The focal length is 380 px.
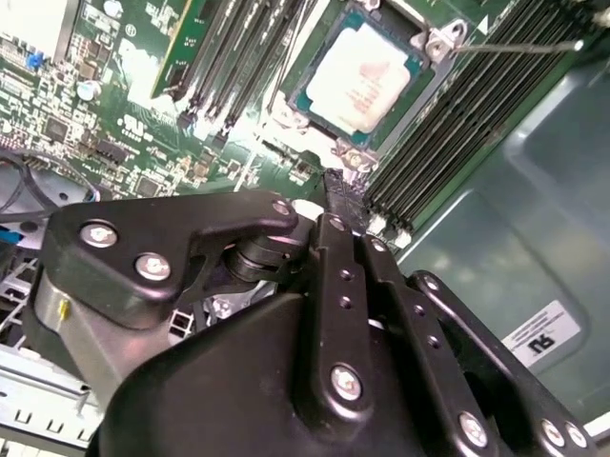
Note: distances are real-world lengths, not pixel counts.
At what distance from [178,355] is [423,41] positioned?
0.188 meters

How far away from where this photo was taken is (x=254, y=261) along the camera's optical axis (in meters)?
0.112

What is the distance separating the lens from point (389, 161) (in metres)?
0.224

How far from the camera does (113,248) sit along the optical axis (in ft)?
0.227

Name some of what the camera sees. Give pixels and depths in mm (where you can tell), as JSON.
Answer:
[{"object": "thin metal lever", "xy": [515, 48]}, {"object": "socket", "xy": [297, 95], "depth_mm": 200}, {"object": "cpu", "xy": [367, 77], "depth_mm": 192}]

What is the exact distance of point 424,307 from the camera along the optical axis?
0.097 meters

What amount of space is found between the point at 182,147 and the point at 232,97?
44 millimetres

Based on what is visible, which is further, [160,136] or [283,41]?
[160,136]

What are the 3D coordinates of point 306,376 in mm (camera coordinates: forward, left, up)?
(63, -1, -25)

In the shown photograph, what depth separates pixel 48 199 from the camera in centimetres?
23.5

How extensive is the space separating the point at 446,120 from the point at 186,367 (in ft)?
0.646

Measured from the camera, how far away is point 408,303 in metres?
0.095

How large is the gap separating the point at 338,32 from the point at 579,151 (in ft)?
0.413

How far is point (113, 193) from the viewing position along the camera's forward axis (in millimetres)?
239

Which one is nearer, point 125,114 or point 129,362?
point 129,362

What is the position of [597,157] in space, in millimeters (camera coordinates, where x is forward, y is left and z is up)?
(163, -128, 30)

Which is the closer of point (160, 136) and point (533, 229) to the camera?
point (533, 229)

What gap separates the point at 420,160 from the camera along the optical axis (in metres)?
0.221
